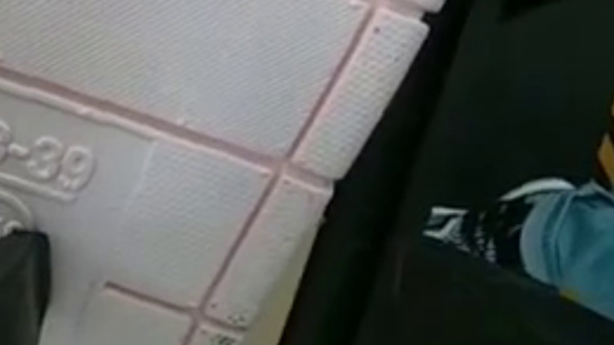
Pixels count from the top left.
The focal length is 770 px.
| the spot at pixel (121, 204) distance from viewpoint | 10.2 cm |
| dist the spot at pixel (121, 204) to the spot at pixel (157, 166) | 0.7 cm |
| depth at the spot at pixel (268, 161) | 10.5 cm |
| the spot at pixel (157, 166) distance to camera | 10.1 cm |
